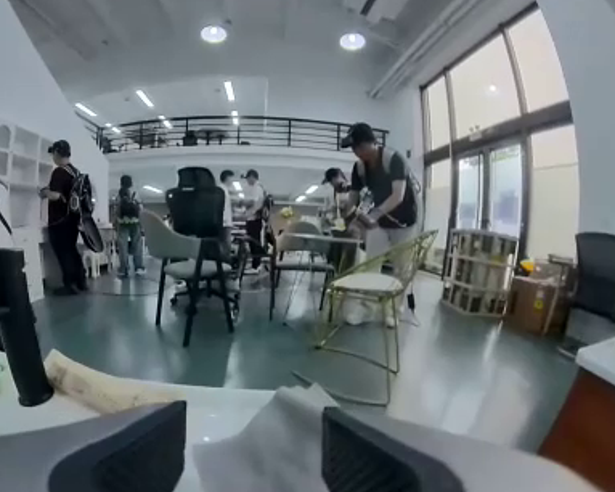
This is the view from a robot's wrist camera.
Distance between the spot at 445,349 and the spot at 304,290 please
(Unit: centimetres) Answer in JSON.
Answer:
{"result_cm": 165}
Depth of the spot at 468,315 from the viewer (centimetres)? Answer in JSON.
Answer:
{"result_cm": 236}
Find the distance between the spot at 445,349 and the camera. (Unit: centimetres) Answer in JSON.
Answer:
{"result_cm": 152}
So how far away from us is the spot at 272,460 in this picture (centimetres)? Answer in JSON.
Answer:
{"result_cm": 14}
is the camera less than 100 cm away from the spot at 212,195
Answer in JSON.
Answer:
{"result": false}
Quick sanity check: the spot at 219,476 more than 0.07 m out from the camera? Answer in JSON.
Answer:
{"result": true}
